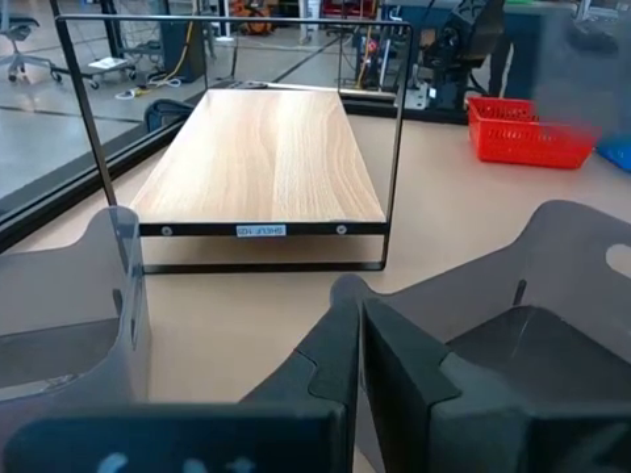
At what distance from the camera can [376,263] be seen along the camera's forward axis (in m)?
0.349

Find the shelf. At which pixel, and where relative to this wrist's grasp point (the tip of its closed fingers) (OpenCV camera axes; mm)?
(259, 157), offset (-66, -97, 306)

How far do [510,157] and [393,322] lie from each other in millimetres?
518

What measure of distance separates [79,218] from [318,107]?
315 mm

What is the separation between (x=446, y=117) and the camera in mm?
670

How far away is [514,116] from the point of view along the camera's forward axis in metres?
0.627

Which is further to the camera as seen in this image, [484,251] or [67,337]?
[484,251]

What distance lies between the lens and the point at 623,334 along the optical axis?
279 millimetres

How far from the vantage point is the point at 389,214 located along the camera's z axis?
12.50 inches

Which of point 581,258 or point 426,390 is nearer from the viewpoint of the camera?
point 426,390

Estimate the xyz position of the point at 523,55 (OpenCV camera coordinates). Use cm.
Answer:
(49.9, -43.3, 100.8)

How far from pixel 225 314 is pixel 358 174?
175 mm

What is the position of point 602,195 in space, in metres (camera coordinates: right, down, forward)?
(0.320, -0.046, 0.466)

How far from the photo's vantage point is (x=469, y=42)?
0.605m

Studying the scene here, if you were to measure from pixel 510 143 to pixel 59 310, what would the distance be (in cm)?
50.8

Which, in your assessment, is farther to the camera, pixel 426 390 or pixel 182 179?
pixel 182 179

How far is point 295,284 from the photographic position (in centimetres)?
32.6

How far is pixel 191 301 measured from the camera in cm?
30.7
